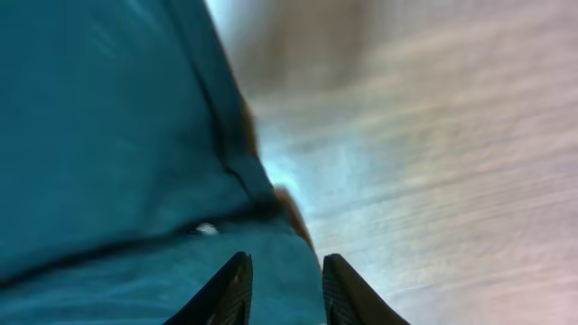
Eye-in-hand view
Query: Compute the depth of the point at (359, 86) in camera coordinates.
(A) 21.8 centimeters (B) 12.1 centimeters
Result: (B)
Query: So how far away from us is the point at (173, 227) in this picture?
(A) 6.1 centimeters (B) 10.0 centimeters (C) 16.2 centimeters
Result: (C)
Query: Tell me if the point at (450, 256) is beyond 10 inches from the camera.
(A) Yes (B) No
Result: (B)
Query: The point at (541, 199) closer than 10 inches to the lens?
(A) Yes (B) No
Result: (A)
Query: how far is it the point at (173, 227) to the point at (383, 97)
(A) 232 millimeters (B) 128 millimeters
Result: (B)
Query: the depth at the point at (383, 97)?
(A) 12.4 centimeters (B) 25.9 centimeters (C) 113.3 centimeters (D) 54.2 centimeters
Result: (A)
